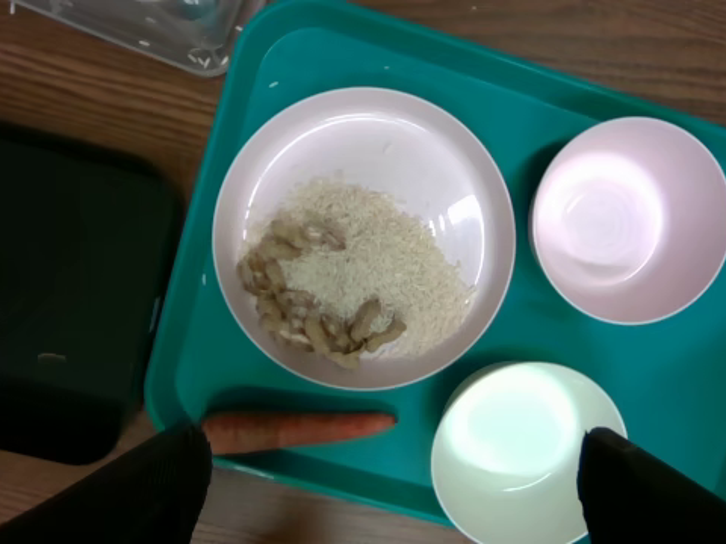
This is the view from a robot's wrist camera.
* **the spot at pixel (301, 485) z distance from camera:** 32 cm.
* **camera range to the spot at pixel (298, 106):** 30 cm.
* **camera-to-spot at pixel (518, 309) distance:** 32 cm.
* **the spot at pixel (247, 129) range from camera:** 32 cm.
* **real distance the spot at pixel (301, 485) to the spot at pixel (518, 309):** 18 cm.
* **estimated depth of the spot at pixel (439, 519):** 32 cm.
